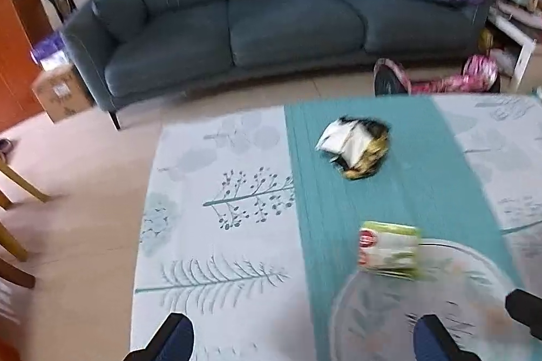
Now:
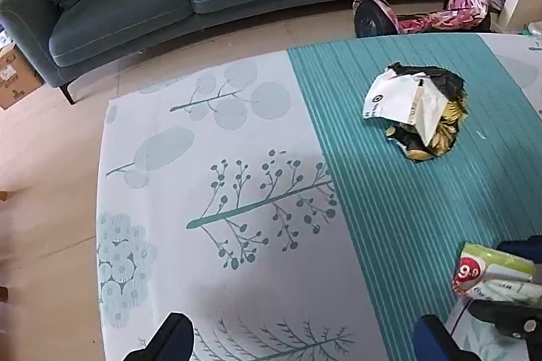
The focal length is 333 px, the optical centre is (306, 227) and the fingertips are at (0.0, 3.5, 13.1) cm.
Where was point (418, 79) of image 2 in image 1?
[352, 125]
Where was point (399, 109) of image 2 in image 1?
[336, 143]
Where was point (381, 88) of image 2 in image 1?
[330, 132]
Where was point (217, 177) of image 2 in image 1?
[226, 179]
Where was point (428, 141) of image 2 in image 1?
[353, 164]
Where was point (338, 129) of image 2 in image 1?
[304, 158]
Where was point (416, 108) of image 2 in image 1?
[346, 143]
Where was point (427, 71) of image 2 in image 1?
[360, 120]
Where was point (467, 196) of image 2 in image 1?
[382, 202]
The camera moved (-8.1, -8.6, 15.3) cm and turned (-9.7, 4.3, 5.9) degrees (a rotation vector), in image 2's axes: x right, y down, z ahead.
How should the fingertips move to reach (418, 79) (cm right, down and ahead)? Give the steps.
Same point in image 1: (352, 125)
Lens distortion: too large to triangulate
Depth ≈ 25.0 cm
Right of the camera ≈ 9.5 cm
Down from the camera ≈ -12.5 cm
From the fingertips = (right, down, depth) - fingertips = (9.5, -12.5, 25.0) - (0.0, 3.5, 13.1) = (9.5, -16.0, 11.9) cm
Is that point where the fingertips would close? no
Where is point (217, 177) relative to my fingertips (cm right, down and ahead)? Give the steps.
Same point in image 1: (226, 179)
Lens distortion: small
Corrected for the turn = (226, 179) rotated by (9.7, -4.3, -5.9) degrees = (188, 128)
Disparity in y = 128 - 177 = -49 px
Pixels from centre = 128 - 227 = -99 px
Depth = (focal length * move down - pixels from centre * move ahead) / disparity = (333 * (-8.6) - (-99) * 15.3) / (-49) = (-2863.8 - (-1514.7)) / (-49) = -1349.1 / (-49) = 27.5 cm
Right of the camera ≈ -7.6 cm
Down from the camera ≈ -4.3 cm
From the fingertips = (right, down, depth) - fingertips = (-7.6, -4.3, 27.5) - (0.0, 3.5, 13.1) = (-7.6, -7.8, 14.4) cm
Is that point where the fingertips would close? no
